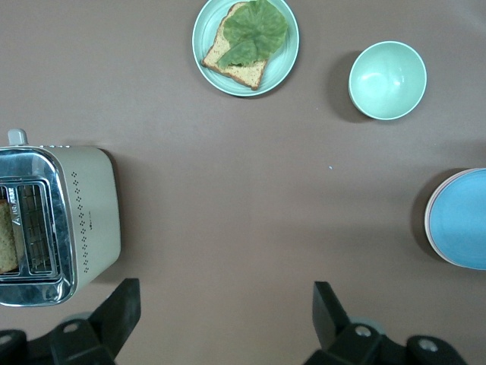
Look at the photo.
### From the jaws, how far left or right is the toaster located at (58, 189)? I need it in inches.
left: 11

### If the hand keeps moving straight where it points, how far until the fingertips are level with the toaster located at (58, 189)? I need it in inches.
11

